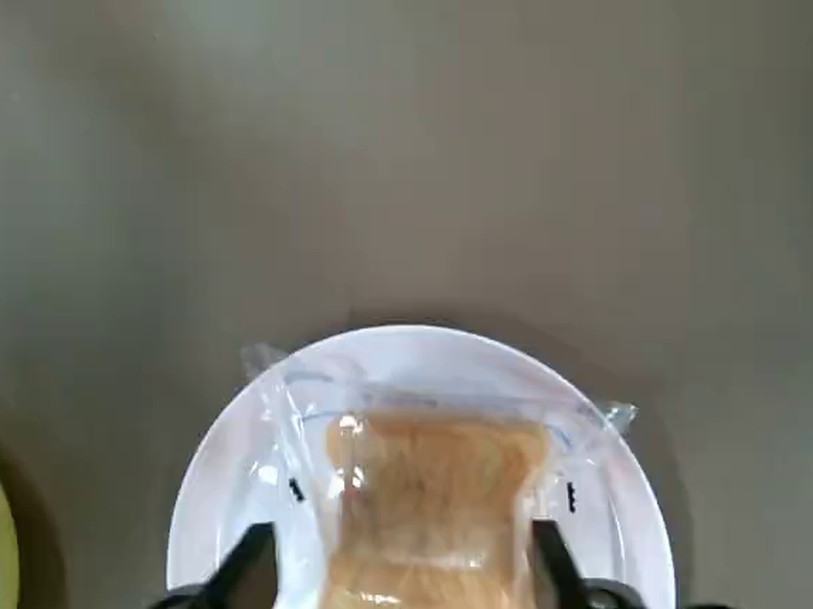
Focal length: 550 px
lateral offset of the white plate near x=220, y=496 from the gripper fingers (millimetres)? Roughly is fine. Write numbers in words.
Seventy-nine millimetres to the left.
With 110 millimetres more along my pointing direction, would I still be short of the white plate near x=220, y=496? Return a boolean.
False
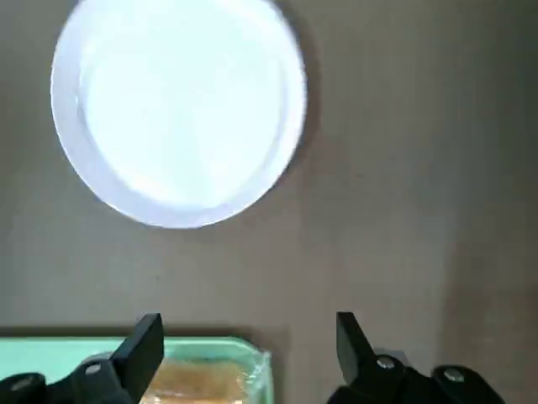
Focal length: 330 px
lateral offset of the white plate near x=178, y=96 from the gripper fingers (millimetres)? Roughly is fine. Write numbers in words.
Sixty-two millimetres to the left.
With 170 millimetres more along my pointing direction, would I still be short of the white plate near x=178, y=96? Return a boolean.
False
